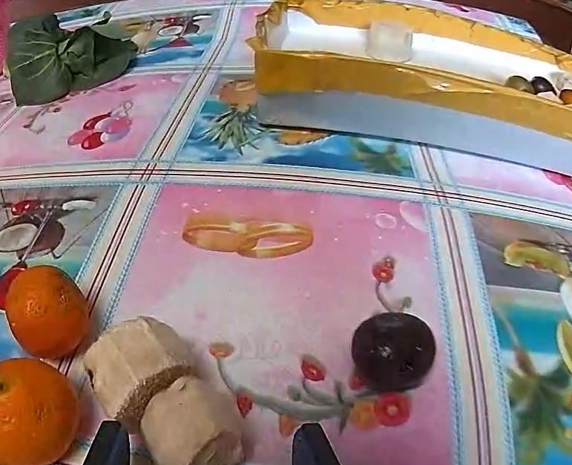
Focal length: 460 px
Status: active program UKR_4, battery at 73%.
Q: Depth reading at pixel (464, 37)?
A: 363mm
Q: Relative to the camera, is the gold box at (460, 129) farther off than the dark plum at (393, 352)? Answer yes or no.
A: yes
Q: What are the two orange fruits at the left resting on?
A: The two orange fruits are on the patterned tablecloth.
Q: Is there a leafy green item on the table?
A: Yes, there is.
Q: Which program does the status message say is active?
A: The active program is UKR_4.
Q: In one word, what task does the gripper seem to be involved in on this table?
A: Sorting
